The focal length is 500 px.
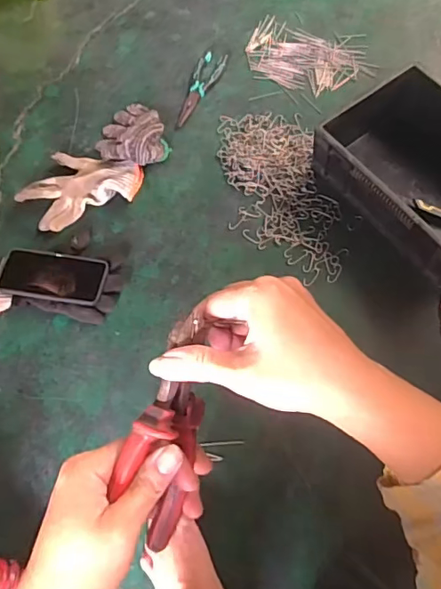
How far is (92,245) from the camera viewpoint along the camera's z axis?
90.4 cm

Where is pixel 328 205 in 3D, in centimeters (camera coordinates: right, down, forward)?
(20.0, -16.4, 89.8)

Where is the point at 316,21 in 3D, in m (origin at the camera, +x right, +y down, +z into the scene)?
(0.219, -0.620, 1.079)

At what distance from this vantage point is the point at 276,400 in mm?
283

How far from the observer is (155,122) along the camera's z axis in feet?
3.12

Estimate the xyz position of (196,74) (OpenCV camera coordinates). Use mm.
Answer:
(-51, -462, 1021)

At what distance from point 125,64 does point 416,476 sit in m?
1.04

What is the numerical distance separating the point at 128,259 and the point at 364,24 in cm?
74.5

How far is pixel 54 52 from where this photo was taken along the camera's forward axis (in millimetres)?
1103

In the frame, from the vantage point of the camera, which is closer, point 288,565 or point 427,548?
point 427,548

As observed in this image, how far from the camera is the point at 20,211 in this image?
0.94 meters

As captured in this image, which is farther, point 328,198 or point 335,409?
point 328,198

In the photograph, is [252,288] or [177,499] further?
[177,499]

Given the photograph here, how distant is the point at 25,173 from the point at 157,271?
35.2cm

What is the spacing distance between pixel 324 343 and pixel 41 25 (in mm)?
1188

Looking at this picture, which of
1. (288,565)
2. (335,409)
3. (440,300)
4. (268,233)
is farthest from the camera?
(268,233)

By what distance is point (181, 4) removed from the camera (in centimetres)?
112.0

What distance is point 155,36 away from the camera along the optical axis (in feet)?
3.57

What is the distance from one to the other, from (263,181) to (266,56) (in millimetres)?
326

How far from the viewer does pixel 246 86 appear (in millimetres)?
1008

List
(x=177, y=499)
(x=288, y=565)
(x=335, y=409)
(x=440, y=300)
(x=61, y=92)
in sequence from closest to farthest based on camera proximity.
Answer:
(x=335, y=409) → (x=177, y=499) → (x=288, y=565) → (x=440, y=300) → (x=61, y=92)

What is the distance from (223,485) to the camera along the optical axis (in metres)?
0.74

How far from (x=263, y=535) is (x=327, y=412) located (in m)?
0.50
